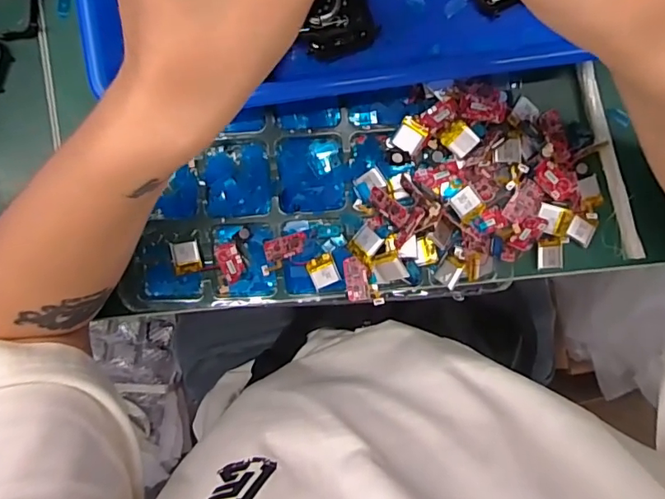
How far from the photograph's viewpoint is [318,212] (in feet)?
1.109

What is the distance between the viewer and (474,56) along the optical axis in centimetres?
32.0

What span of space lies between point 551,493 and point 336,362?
7.52 inches

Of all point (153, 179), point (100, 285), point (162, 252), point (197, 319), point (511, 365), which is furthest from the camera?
point (197, 319)

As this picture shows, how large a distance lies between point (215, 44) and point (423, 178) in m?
0.204

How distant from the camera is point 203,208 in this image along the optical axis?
341mm

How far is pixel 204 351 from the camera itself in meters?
0.549

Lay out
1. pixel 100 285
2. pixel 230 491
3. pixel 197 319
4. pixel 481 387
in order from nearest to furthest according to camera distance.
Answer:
pixel 230 491 < pixel 100 285 < pixel 481 387 < pixel 197 319

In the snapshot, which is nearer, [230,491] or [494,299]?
[230,491]

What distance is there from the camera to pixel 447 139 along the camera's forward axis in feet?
1.050

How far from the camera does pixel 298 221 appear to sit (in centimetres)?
34.4

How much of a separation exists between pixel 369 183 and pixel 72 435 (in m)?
0.218

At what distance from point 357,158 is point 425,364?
0.490 feet

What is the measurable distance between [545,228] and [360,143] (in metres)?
0.134

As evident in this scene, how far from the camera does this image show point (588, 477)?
0.241m

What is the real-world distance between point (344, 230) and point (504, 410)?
0.481 ft

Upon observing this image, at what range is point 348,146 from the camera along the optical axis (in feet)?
1.087

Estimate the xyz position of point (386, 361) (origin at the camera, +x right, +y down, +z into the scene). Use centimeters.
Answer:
(4.0, 8.2, 37.6)

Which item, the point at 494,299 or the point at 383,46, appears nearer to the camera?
the point at 383,46

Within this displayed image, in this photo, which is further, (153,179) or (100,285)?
(100,285)

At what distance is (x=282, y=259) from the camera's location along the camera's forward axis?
1.116 ft

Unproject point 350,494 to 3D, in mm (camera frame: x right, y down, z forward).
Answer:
(9, 119, 248)

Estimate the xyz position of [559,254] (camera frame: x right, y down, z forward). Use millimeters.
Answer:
(154, 4, 345)
